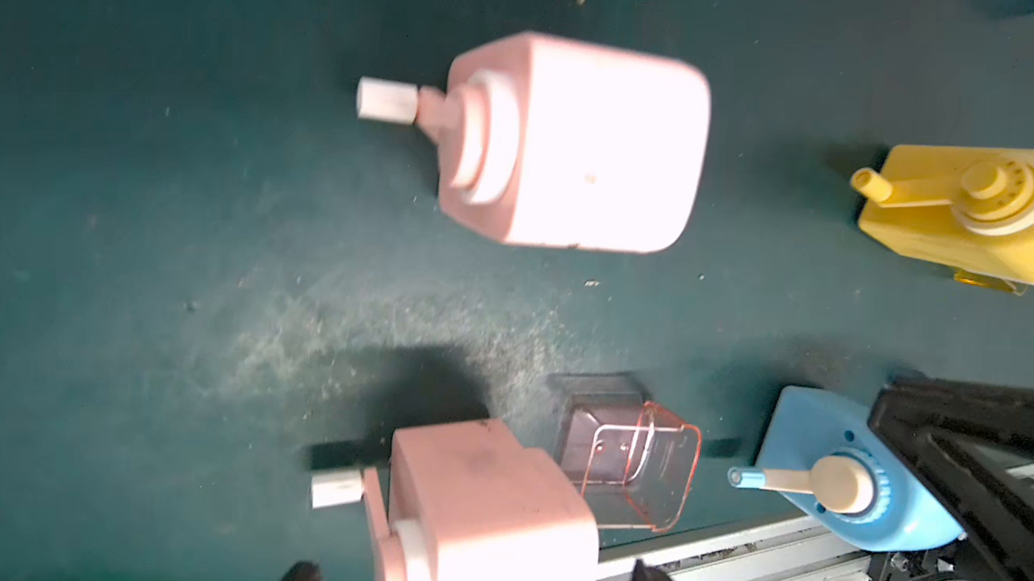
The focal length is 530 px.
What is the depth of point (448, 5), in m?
0.193
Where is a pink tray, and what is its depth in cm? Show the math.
Position in the image: (626, 465)
Endpoints: (624, 527), (634, 404)
Apparent size = sqrt((634 - 624)**2 + (527 - 404)**2) = 123 px
Real size ~ 7.1 cm
Depth = focal length * real size / apparent size = 530 * 7.1 / 123 = 30.6 cm
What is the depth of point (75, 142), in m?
0.165
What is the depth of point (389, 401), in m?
0.226
